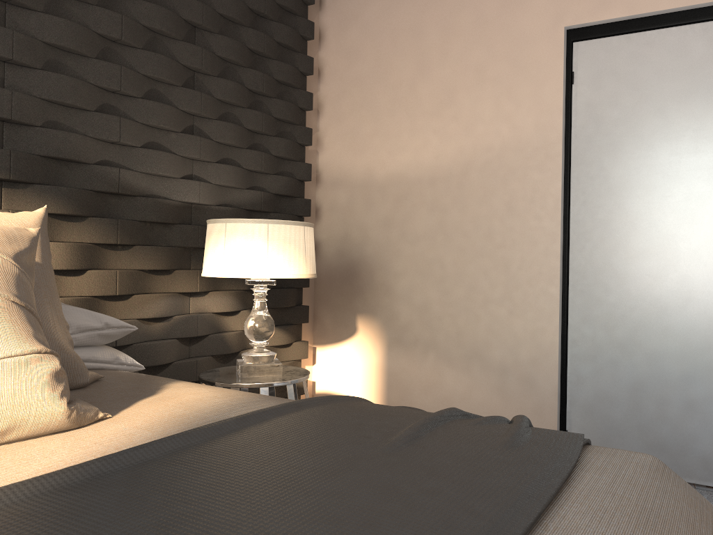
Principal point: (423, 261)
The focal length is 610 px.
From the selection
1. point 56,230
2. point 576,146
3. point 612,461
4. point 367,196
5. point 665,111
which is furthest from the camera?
point 367,196

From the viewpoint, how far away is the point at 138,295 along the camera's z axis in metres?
2.49

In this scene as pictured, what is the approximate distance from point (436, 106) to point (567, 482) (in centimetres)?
254

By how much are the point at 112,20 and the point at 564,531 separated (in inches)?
95.7

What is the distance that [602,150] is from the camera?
289 cm

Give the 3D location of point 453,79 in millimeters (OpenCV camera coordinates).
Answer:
(157, -956, 3211)

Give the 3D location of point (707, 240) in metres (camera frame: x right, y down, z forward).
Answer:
(1.24, -0.09, 2.68)

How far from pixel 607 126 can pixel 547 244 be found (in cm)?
62

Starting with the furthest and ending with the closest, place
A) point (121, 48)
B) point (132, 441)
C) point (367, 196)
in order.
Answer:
point (367, 196), point (121, 48), point (132, 441)

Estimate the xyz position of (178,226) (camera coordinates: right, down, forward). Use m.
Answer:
(-1.07, -0.15, 2.66)

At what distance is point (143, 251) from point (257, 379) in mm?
708

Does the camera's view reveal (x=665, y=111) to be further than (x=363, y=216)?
No

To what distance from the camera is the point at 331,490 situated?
84 cm

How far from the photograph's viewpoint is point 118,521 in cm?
72

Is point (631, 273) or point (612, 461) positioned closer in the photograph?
point (612, 461)

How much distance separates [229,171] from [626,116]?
1.88m

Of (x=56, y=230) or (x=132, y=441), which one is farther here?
(x=56, y=230)

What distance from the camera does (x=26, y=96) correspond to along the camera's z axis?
2076 mm

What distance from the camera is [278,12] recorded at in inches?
127

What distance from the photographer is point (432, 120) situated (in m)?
3.27

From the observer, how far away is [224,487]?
0.83 m

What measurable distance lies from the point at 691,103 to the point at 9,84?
8.74ft

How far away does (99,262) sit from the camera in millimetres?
2357
